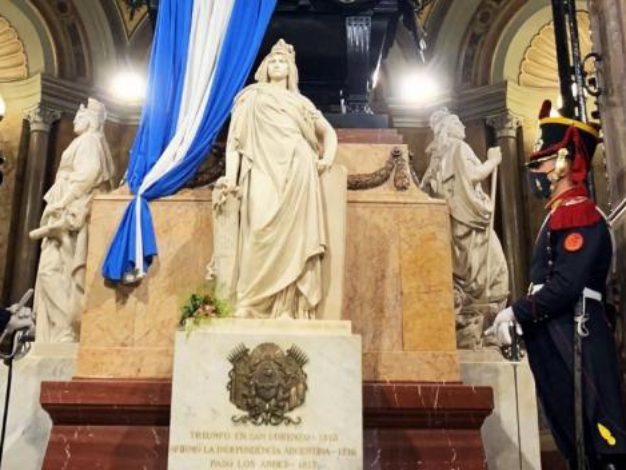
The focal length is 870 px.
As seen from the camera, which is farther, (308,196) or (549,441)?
(549,441)

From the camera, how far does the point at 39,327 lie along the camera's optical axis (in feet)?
23.5

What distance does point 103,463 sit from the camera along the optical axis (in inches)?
192

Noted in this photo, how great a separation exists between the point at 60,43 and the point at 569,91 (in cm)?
916

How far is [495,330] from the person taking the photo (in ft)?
18.6

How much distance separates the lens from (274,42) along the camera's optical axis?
7.05m

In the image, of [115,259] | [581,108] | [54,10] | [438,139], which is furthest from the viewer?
[54,10]

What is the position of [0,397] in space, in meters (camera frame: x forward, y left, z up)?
(6.45, 2.36, -1.23)

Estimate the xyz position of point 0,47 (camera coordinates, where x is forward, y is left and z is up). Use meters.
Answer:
(13.28, 4.86, 2.92)

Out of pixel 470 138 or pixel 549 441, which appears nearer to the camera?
pixel 549 441

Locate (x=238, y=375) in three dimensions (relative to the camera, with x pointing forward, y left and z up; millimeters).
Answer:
(4516, 390, -734)

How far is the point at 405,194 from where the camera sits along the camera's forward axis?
607 centimetres

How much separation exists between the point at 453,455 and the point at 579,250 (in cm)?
148

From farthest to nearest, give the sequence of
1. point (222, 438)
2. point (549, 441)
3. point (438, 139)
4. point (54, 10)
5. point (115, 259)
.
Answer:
point (54, 10) > point (549, 441) > point (438, 139) > point (115, 259) > point (222, 438)

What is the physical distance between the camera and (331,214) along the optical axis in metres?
5.31

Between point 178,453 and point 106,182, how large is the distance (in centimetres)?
379

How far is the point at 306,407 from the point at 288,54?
2500 mm

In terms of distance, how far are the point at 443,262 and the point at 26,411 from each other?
3.14 m

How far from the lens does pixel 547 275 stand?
5655mm

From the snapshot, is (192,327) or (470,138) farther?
(470,138)

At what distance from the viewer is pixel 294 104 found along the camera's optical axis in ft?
18.0

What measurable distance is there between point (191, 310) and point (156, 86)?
6.78 ft

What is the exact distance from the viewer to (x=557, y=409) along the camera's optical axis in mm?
5368
